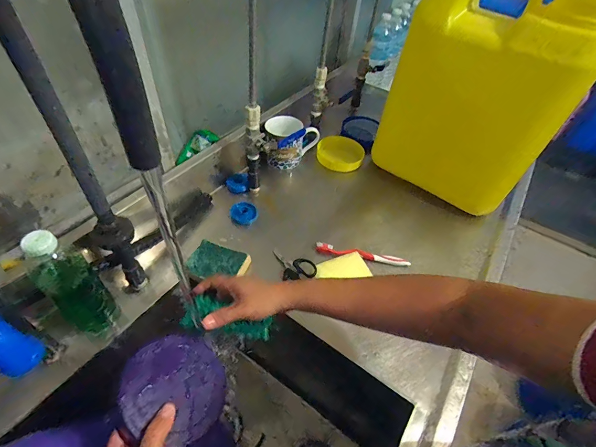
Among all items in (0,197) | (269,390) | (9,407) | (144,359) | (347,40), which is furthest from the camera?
(347,40)

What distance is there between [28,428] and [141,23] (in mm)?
613

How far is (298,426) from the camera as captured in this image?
736 mm

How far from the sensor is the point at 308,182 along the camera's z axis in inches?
32.42

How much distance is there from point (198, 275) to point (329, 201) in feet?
1.272

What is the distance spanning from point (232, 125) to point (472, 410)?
2.442 feet

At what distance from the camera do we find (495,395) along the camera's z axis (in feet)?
1.738

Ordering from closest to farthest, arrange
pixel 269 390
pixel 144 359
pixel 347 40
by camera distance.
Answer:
pixel 144 359 < pixel 269 390 < pixel 347 40

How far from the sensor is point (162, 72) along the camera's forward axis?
23.98 inches

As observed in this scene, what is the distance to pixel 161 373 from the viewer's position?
0.363m

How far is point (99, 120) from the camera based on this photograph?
0.570m

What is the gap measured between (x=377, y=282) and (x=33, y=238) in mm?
401

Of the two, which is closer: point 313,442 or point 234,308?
point 234,308

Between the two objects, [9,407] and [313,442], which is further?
[313,442]

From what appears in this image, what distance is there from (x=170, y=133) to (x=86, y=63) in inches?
7.71

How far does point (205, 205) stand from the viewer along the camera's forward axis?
0.700m

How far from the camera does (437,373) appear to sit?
1.777ft

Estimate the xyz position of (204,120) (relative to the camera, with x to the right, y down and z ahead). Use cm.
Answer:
(-21.1, -23.1, 72.9)

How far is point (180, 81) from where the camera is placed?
64.4 centimetres

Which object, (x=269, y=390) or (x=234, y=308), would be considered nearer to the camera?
(x=234, y=308)

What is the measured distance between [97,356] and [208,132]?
493 millimetres

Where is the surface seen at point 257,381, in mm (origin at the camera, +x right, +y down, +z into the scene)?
(-97, 379, 775)

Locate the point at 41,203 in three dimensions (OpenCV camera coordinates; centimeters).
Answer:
(-45.3, -3.5, 57.0)
